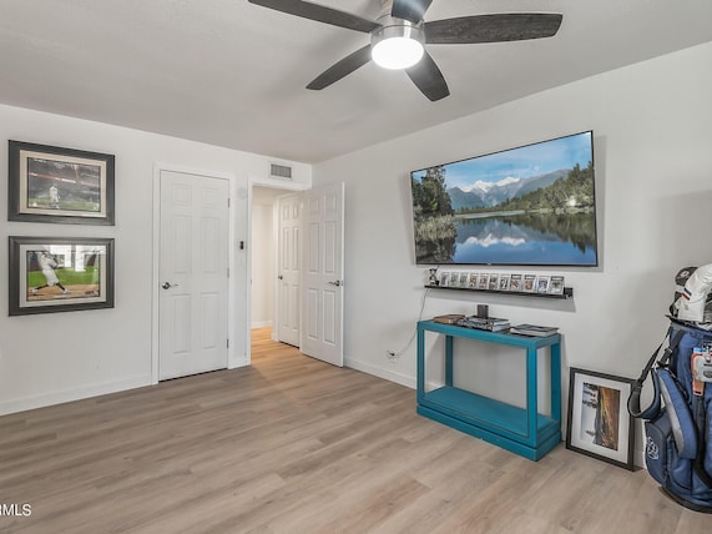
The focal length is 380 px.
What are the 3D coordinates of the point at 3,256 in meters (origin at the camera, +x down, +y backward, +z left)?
(-0.09, -2.98, 2.84)

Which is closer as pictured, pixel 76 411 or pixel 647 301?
pixel 647 301

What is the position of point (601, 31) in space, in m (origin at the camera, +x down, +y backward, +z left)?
(-1.27, -2.11, -1.32)

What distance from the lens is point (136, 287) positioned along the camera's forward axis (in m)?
3.64

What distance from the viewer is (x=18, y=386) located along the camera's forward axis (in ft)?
10.0

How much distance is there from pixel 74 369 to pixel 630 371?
432 cm

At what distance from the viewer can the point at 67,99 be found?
288 centimetres

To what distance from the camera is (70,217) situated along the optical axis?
10.7 ft

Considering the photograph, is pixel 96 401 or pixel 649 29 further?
pixel 96 401

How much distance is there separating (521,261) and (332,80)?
6.14 ft

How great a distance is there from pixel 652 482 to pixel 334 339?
291cm

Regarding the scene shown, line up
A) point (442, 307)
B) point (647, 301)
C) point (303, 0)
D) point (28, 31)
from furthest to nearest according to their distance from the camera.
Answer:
point (442, 307), point (647, 301), point (28, 31), point (303, 0)

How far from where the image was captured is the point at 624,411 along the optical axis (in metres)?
2.47

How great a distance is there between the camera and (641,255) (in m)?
2.44

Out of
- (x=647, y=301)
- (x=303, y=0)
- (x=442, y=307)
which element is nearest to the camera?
(x=303, y=0)

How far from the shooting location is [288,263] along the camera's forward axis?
5.40 meters

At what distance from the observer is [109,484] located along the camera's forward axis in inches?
83.0

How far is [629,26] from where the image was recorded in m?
2.07

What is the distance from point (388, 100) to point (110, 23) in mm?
1827

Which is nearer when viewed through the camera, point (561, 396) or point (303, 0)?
point (303, 0)

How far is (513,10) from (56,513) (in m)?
3.37

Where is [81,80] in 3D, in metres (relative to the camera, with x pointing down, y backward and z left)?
(-1.29, -2.58, 1.90)

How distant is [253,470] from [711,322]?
8.66 feet
